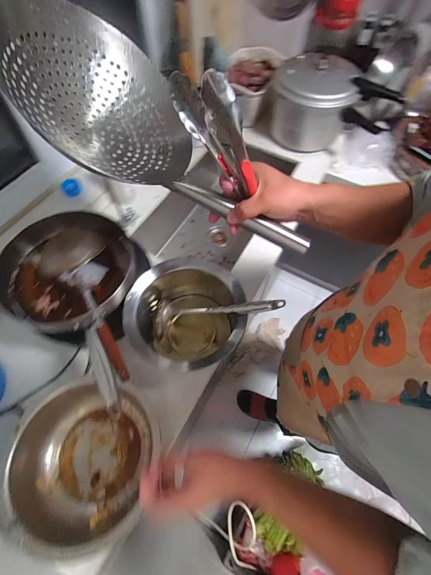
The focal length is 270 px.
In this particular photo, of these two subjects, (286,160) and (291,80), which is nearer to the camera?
(291,80)

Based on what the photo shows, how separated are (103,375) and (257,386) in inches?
46.96

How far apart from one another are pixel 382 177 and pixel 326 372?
3.341ft

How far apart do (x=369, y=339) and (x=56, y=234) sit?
69.6 cm

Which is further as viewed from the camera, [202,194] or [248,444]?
[248,444]

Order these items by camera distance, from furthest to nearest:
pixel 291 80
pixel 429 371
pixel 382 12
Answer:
pixel 382 12
pixel 291 80
pixel 429 371

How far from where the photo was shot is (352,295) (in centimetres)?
38.9

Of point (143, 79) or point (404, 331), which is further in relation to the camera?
point (143, 79)

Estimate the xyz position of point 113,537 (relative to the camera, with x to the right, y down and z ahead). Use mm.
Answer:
(-171, 422, 459)

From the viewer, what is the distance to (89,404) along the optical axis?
0.614 meters

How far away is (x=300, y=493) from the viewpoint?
0.339 m

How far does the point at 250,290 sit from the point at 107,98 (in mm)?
557

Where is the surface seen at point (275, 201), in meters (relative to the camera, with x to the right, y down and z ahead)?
(0.081, -0.117, 0.370)

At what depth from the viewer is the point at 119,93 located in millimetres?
457

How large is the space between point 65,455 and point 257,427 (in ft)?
3.423

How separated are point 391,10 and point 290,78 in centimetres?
53.1

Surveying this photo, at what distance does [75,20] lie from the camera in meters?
0.386

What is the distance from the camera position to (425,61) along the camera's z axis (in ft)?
3.489

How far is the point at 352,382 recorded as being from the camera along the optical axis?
0.324 m

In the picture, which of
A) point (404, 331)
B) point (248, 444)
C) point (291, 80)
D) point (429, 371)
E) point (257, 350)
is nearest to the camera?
point (429, 371)

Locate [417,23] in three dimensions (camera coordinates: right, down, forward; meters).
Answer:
(0.716, -0.937, 0.965)

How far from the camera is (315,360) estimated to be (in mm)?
436

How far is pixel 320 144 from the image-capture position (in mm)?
1036
